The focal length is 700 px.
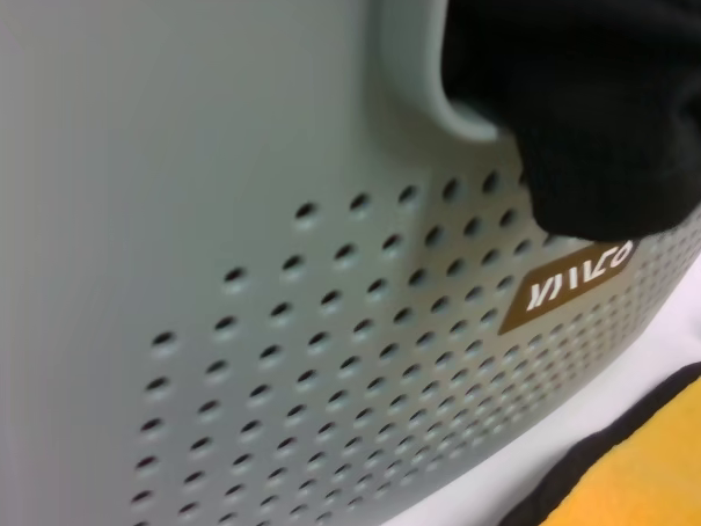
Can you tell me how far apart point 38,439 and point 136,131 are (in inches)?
1.99

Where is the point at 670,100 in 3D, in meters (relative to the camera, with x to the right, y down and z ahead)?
(0.042, -0.021, 0.094)

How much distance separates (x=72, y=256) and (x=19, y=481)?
4.1 cm

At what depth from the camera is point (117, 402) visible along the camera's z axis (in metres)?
0.107

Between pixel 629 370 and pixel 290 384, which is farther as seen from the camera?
pixel 629 370

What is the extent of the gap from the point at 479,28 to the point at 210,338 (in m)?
0.061

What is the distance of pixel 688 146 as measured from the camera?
9.8 centimetres

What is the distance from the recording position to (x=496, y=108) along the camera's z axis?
0.346 feet

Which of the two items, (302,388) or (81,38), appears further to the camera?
(302,388)

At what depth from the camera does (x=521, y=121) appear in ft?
0.332

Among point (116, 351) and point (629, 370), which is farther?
point (629, 370)

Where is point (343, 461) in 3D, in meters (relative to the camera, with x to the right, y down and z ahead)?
(-0.002, 0.047, 0.168)

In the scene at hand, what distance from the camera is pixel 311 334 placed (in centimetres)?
12.5

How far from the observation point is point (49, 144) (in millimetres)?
77

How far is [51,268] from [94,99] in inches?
0.89

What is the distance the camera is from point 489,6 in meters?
0.098

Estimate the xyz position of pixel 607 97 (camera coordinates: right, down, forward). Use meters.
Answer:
(0.034, -0.022, 0.096)

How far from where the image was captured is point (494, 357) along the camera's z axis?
0.598 ft

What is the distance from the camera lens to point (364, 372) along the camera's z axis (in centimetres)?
14.5

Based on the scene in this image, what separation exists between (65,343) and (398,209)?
0.055 meters

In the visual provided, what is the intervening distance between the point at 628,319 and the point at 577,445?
5.2 centimetres

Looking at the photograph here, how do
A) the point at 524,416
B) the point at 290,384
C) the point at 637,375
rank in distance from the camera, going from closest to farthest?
the point at 290,384, the point at 524,416, the point at 637,375

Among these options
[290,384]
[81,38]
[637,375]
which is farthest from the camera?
[637,375]
